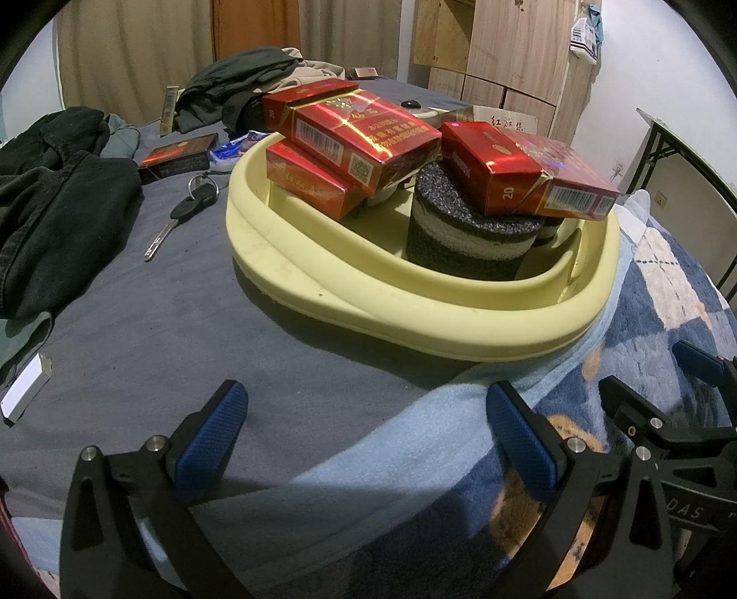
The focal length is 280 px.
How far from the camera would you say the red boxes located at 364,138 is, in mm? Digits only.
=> 106
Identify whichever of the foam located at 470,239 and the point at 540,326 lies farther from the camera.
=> foam located at 470,239
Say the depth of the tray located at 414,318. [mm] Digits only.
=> 84
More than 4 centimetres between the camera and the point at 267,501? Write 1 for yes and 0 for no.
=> 1
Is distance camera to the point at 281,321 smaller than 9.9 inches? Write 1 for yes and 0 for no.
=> 1
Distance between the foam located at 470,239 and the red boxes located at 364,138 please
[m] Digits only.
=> 0.061
